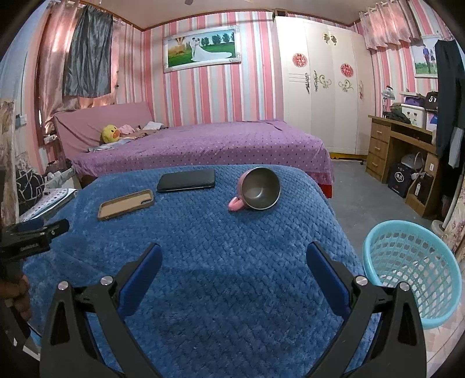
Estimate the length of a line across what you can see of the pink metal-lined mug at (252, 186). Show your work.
Real span: about 7.4 cm
Opposite edges: (252, 168), (254, 209)
Span in pixels = sqrt((254 - 252)^2 + (209 - 168)^2) = 41 px
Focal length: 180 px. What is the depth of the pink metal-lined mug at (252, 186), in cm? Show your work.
Distance = focal length * real span / span in pixels = 180 * 7.4 / 41 = 32.5 cm
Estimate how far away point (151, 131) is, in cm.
226.2
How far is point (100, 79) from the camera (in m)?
1.366
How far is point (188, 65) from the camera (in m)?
2.397
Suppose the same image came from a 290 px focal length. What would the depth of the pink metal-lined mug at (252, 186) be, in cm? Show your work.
Distance = focal length * real span / span in pixels = 290 * 7.4 / 41 = 52.3 cm
